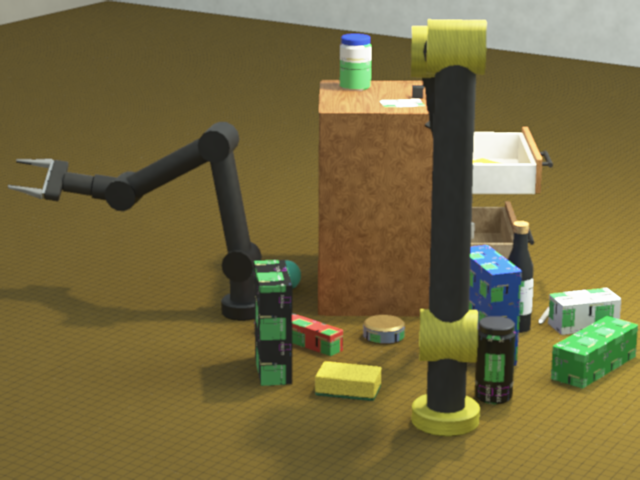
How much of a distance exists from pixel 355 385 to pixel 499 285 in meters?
0.351

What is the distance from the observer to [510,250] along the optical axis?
3328mm

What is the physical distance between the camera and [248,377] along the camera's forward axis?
3.050 m

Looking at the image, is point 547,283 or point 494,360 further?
point 547,283

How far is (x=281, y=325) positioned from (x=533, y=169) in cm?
67.3

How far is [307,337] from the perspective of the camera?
10.437 feet

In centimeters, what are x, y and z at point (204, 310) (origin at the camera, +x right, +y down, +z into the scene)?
(-25.0, 15.3, 338.9)

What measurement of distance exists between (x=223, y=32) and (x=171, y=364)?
11.089 ft

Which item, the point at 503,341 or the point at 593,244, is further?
the point at 593,244

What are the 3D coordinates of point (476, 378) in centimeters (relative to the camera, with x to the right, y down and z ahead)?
(29.4, 26.0, 294.1)

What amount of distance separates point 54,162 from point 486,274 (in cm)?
100.3

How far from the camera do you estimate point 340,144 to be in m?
3.240

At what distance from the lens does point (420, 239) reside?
10.844ft

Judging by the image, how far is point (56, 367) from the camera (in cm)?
309.2

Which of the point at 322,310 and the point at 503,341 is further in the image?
the point at 322,310

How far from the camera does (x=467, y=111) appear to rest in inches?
107.19

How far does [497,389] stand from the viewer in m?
2.921
